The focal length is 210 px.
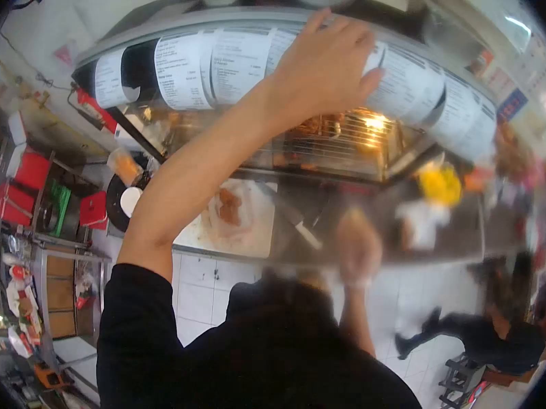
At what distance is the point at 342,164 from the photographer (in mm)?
708

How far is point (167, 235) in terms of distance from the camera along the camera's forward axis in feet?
0.727

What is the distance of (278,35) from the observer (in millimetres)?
210

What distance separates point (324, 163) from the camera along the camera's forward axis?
0.718 m

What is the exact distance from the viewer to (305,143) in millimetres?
708

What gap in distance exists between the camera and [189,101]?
285 mm

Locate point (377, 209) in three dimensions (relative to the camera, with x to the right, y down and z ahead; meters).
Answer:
(0.408, 0.020, 0.748)

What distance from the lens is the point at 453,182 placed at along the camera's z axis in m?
0.742

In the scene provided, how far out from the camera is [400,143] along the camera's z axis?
1.945 ft

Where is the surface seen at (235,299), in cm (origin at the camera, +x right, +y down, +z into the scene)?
(-12.5, 32.4, 65.5)

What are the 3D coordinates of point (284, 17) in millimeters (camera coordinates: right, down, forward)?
(18, -255, 200)

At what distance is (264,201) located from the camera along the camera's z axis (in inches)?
32.33

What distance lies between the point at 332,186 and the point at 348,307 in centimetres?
47.3
